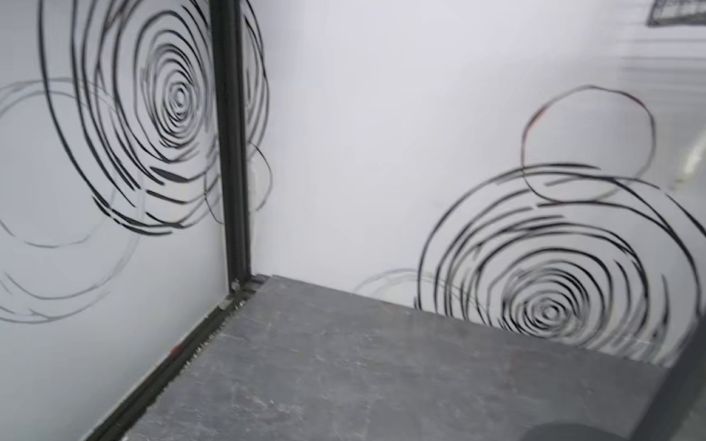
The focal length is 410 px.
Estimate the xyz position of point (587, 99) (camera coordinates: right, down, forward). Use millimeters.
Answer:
(235, -111, 493)

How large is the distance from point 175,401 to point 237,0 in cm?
44.9

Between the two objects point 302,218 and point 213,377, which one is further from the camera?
point 302,218

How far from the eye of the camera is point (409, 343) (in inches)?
19.35

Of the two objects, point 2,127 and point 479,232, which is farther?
point 479,232

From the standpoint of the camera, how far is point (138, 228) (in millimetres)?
416

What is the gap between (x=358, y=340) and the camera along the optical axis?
486 mm

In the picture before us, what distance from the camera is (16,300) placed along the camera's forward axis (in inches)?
11.14

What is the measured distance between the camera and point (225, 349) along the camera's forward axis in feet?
1.44

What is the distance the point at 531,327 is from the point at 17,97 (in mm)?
604

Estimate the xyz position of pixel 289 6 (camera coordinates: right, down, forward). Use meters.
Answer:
(-0.083, -0.240, 0.530)

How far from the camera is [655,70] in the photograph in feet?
1.55

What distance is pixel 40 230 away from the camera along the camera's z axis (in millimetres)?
304

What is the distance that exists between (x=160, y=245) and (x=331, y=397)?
256mm

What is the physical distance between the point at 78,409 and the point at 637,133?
628 millimetres

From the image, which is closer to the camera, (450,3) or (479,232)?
(450,3)

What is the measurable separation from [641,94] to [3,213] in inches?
23.26

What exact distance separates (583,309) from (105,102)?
0.58 meters

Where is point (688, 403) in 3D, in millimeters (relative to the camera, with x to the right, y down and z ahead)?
(216, 116, 297)

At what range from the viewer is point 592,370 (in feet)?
1.59

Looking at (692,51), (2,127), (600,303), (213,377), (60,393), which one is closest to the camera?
(2,127)

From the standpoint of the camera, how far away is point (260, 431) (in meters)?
0.34

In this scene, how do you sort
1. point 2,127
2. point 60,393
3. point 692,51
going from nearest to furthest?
1. point 2,127
2. point 60,393
3. point 692,51
